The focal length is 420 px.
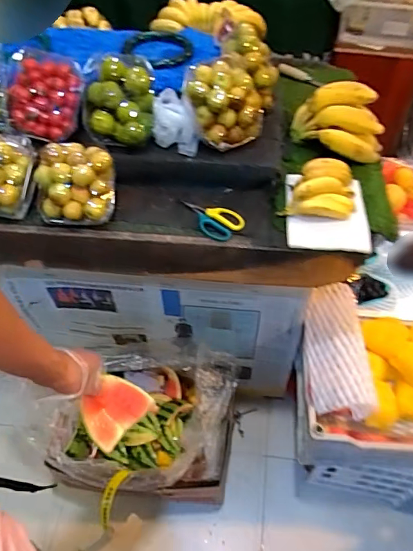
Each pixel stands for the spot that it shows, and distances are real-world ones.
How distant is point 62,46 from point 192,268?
60.8 centimetres

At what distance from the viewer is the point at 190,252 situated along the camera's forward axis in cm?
78.4

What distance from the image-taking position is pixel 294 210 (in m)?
0.767

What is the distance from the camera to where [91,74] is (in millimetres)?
824

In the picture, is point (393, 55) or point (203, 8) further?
point (393, 55)

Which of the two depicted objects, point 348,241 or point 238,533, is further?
point 238,533

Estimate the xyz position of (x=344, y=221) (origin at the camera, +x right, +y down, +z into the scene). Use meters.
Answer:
(0.254, -0.100, 0.765)

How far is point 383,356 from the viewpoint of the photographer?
1006 mm

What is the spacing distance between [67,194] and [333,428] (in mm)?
750

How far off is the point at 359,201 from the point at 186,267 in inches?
14.18

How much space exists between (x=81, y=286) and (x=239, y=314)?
41.2cm

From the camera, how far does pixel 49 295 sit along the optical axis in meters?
1.123

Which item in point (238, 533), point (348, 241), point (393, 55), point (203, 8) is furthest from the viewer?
point (393, 55)

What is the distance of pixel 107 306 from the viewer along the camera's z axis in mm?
1150

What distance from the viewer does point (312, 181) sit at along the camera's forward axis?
76.1 cm

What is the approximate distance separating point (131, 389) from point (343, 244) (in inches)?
17.73

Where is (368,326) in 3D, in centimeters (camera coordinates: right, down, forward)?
(41.6, 13.1, 105.6)

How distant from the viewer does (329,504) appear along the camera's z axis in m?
1.244

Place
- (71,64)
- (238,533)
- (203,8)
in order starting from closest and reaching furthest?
(71,64), (203,8), (238,533)

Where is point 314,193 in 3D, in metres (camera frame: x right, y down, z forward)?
(0.198, -0.150, 0.767)

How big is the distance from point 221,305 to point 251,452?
589 mm

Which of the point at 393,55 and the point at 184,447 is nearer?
the point at 184,447

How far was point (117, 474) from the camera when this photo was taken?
1.102m
